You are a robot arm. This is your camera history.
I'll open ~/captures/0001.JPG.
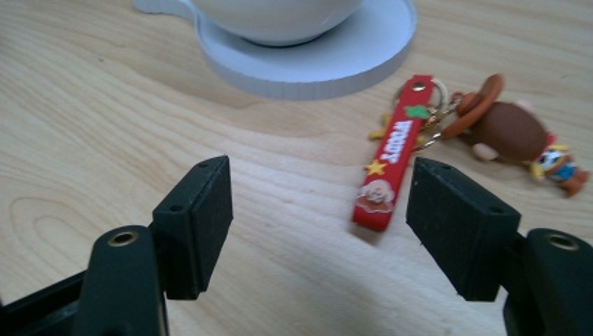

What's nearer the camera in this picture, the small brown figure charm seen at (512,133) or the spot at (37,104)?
the small brown figure charm seen at (512,133)

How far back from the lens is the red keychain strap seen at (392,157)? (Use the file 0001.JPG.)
~15.4cm

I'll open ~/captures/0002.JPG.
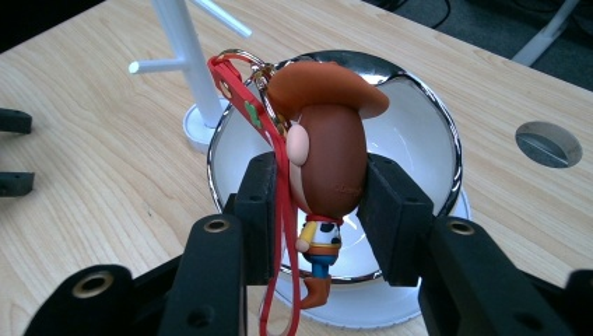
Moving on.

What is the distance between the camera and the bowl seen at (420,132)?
~16.8cm

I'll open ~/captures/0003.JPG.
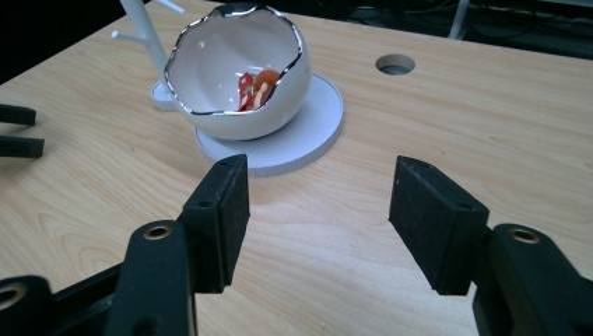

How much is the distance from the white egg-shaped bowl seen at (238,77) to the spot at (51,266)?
~25.7cm

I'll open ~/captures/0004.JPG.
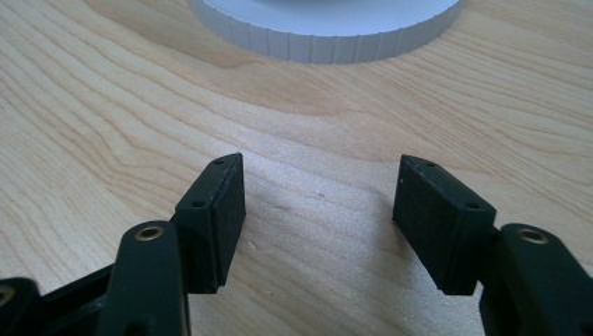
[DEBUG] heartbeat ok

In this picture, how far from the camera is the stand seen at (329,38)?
~13.3cm

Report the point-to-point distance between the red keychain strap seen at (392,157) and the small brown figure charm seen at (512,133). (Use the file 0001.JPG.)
~6.0cm

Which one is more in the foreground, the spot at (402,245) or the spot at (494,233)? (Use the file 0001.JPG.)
the spot at (494,233)

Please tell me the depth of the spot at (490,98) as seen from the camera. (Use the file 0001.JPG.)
~15.5cm

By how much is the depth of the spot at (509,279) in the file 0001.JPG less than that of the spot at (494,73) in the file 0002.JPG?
23.7cm

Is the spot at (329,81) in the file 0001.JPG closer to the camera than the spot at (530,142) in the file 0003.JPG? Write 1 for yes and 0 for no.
1

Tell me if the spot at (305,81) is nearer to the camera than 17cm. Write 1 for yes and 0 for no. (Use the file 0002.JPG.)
1

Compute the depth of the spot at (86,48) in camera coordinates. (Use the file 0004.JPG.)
~14.9cm

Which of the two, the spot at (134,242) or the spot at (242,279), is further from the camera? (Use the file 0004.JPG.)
the spot at (242,279)

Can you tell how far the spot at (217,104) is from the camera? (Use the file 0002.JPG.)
~25.7cm

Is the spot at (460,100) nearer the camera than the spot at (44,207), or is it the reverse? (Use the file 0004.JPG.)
the spot at (44,207)

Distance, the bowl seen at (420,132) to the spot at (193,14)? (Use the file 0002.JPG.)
~35.5cm

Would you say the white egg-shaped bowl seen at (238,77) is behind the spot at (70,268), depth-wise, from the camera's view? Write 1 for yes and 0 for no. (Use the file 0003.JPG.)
1

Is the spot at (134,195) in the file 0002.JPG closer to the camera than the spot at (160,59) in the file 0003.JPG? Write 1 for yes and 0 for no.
1

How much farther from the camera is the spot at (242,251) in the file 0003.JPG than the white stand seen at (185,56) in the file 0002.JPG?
4.3cm

